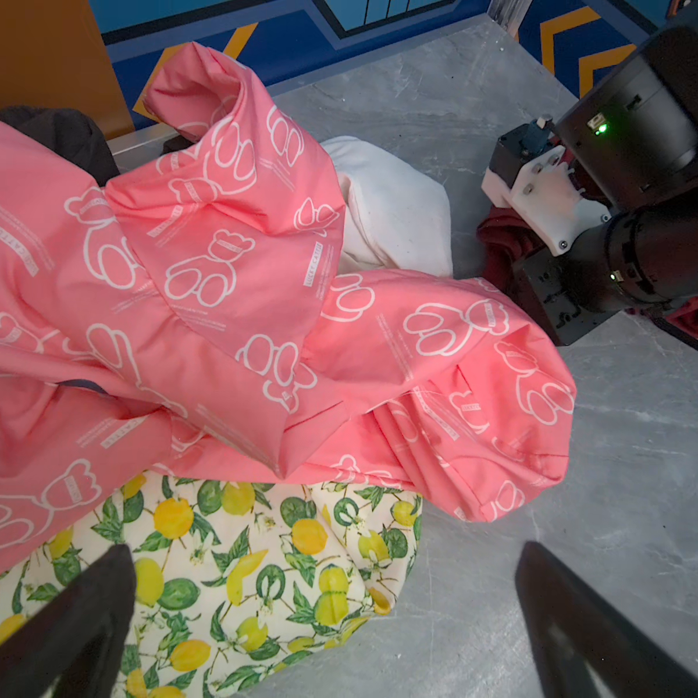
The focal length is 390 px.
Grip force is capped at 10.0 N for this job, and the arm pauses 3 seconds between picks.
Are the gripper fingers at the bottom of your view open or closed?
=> Open
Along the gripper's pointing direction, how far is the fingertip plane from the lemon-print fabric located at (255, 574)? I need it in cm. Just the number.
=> 9.5
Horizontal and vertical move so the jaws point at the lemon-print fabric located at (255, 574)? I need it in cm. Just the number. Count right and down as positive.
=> (-4.4, 14.0)
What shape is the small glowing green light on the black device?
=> Small and roundish
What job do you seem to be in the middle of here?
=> Handling or sorting fabrics
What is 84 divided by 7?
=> 12
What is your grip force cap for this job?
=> The grip force is capped at 10.0 N.
